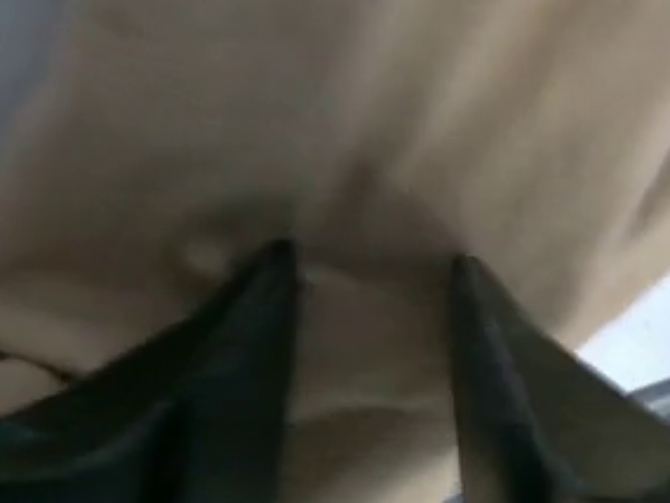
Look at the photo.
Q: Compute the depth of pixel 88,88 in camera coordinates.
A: 0.109 m.
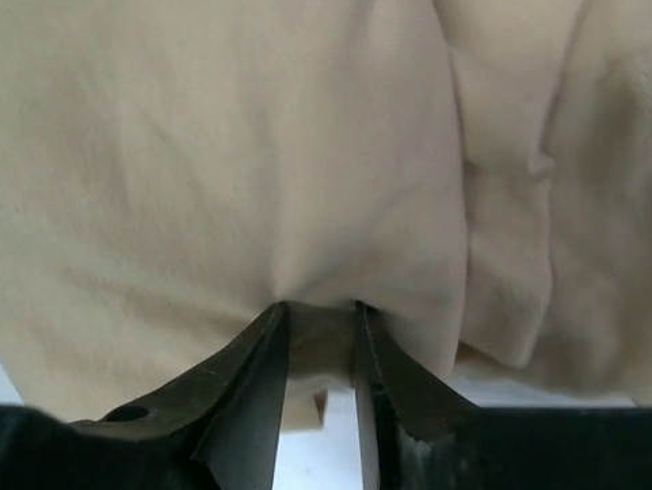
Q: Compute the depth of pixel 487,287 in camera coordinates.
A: 0.136 m.
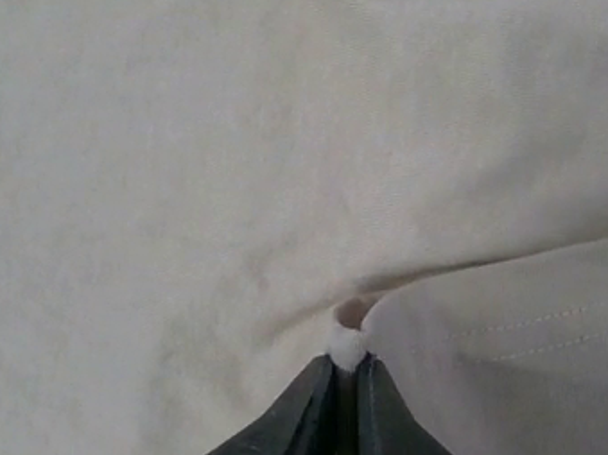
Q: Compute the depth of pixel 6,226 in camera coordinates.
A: 0.195 m.
